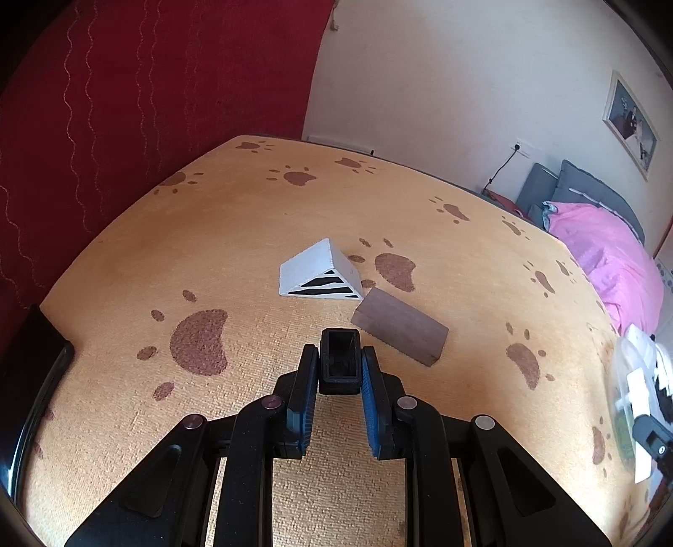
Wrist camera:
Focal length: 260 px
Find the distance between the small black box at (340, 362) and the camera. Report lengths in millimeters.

roughly 113 millimeters

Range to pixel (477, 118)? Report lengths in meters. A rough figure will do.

roughly 1.17 meters

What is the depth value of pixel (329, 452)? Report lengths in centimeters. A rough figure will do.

roughly 11 centimeters

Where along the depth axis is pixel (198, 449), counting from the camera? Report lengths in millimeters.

roughly 55 millimeters

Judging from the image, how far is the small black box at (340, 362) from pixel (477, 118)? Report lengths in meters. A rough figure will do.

roughly 1.71 meters

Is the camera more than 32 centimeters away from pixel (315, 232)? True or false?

false

